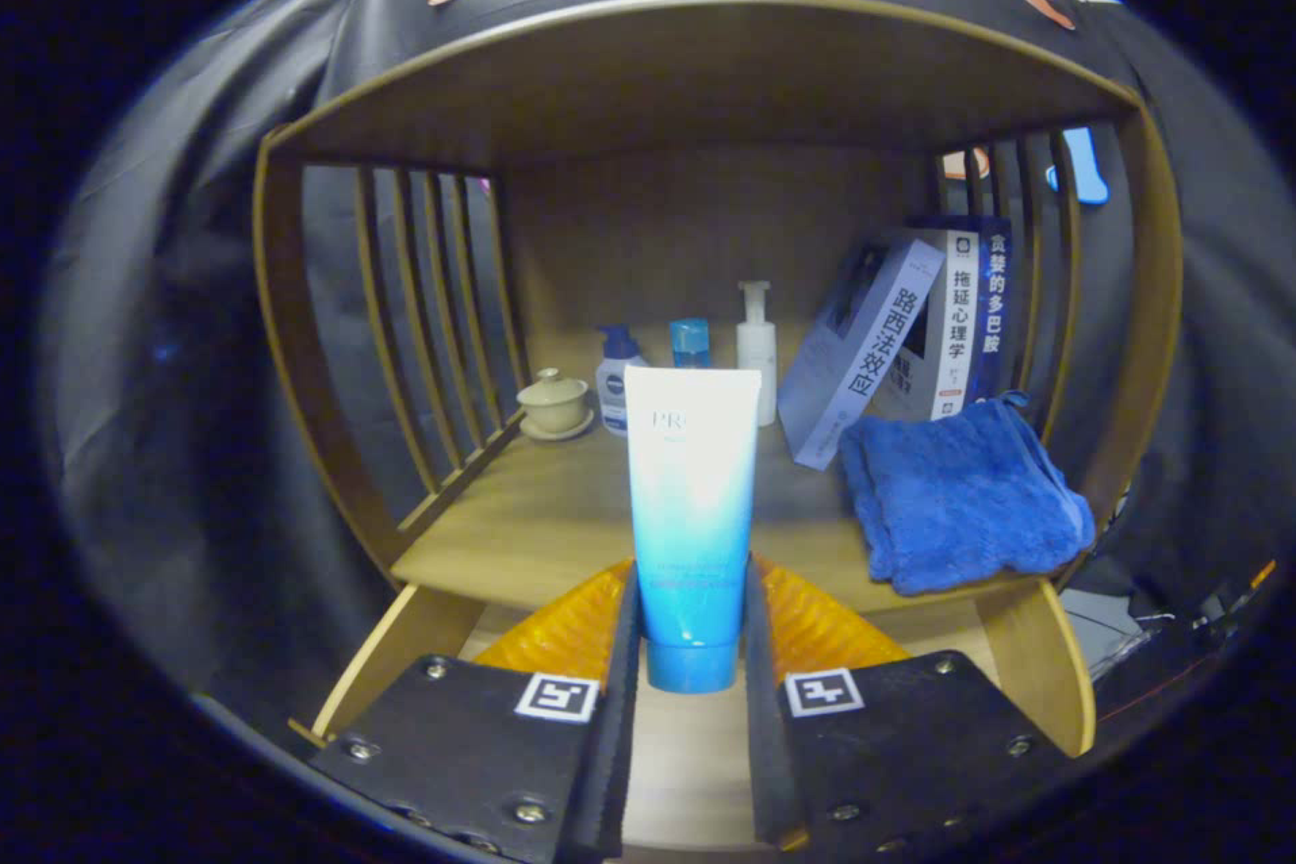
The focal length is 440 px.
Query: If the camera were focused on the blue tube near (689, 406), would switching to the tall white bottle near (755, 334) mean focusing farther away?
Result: yes
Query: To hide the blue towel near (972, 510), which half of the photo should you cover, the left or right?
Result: right
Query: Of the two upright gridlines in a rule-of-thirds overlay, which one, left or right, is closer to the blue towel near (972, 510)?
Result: right
